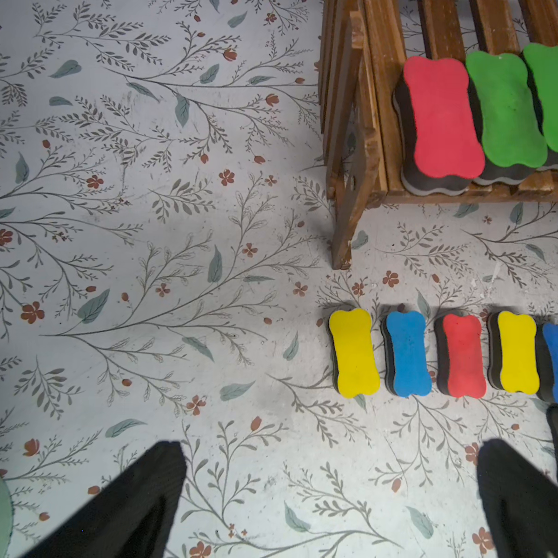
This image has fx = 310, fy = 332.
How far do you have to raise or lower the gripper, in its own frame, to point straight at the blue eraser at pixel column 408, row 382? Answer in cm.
11.5 down

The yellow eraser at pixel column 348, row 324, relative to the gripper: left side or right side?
right

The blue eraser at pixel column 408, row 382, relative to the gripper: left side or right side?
right

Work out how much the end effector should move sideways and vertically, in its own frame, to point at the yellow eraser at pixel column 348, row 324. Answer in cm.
2.1 right and 7.5 down

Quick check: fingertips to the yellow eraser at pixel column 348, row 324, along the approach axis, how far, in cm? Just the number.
17.3

